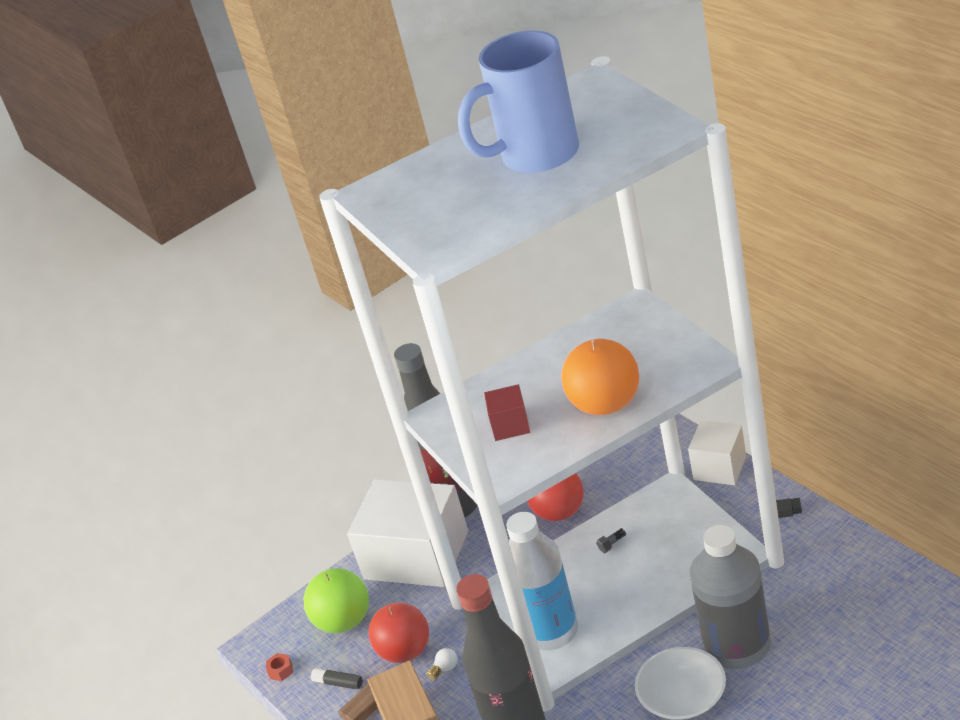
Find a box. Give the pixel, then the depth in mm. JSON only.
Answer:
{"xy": [403, 533], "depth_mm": 1778}

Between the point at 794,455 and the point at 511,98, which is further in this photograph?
the point at 794,455

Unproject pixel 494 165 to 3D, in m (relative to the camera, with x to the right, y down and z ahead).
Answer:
(0.013, -0.170, 1.431)

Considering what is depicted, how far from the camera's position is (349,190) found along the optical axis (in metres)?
1.449

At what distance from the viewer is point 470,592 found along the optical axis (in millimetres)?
1472

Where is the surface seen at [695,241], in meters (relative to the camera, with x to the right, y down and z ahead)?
(0.465, -0.256, 3.528)

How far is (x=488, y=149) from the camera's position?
1.398 meters

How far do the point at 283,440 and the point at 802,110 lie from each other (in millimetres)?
1684

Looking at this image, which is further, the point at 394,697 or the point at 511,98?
the point at 394,697

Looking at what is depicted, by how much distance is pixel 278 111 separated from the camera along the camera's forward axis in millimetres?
3302

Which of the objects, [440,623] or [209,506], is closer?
[440,623]

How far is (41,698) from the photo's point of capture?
2886 millimetres

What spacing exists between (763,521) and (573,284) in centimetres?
184.4

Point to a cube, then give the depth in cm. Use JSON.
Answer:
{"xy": [717, 452], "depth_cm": 181.1}

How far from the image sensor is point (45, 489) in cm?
333.8

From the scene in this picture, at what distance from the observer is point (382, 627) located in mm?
1704

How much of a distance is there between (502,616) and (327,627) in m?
0.189

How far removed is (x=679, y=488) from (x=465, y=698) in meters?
0.349

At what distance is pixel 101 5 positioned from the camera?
3807 mm
